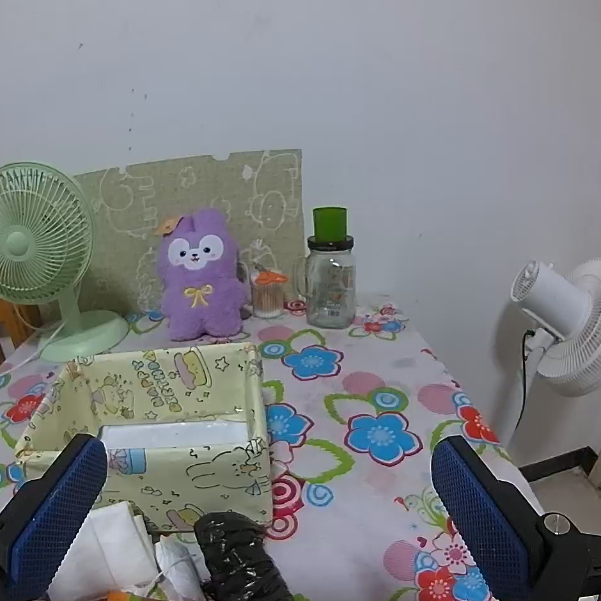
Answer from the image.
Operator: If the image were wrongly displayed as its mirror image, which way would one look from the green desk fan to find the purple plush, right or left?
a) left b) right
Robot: a)
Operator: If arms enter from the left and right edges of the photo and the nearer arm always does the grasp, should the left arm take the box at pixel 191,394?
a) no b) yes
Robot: b)
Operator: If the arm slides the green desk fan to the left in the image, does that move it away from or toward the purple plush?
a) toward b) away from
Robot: b)
